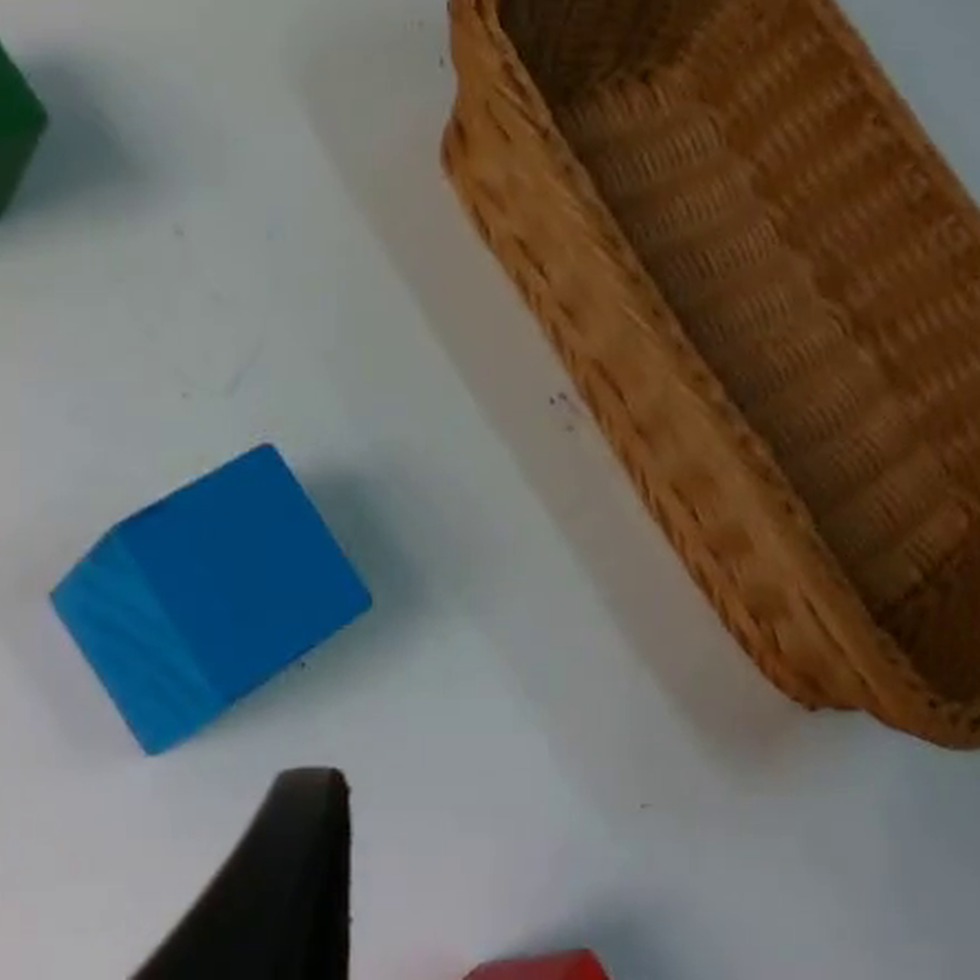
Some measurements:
Q1. For the blue cube at (223,582) to come early in a sideways sweep across the picture, which side should the sweep start on, left or right?
A1. left

Q2. With pixel columns counted from the left edge, is the centre column minus the basket at (844,401)'s column negative or positive?
A2. negative

